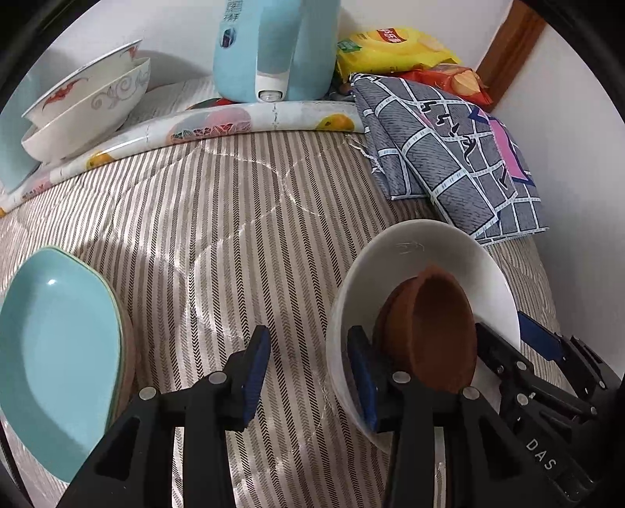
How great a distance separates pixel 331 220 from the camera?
0.174 m

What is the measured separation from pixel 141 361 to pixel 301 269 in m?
0.121

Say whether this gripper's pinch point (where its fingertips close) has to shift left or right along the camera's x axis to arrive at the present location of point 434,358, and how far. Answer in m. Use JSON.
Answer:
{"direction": "right", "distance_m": 0.067}

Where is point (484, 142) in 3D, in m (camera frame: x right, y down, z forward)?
(0.202, -0.148, 0.190)

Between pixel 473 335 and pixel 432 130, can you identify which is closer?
pixel 473 335

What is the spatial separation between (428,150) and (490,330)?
0.430 ft

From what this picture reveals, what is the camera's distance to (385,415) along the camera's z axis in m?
0.060

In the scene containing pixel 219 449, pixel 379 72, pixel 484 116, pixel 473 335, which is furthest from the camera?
pixel 379 72

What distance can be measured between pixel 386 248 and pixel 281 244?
0.251 feet

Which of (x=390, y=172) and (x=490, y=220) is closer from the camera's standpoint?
(x=490, y=220)

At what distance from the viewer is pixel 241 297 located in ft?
0.465

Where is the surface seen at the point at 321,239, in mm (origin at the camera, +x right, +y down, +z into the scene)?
(9, -22, 166)

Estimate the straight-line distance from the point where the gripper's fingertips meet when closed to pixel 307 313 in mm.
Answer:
17

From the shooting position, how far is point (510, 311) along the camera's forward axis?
0.334 feet

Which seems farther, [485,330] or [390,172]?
[390,172]

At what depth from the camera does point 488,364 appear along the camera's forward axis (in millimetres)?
95

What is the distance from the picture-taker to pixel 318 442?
0.115 meters

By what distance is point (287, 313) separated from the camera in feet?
0.468

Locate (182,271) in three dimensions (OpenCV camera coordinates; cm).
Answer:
(-8.3, 0.0, 14.2)

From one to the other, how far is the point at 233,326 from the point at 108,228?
0.446ft

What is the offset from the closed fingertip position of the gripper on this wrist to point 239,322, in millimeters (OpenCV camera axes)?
(-41, -5, 5)

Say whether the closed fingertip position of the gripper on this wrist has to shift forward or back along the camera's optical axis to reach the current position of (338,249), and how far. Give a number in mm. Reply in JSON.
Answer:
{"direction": "forward", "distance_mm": 35}

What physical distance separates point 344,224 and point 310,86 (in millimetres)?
165

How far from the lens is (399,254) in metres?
0.115

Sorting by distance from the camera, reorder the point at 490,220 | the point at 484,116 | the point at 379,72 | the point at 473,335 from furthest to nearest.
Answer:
the point at 379,72 → the point at 484,116 → the point at 490,220 → the point at 473,335

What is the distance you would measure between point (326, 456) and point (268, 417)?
0.043 metres

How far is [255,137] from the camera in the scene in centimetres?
19.7
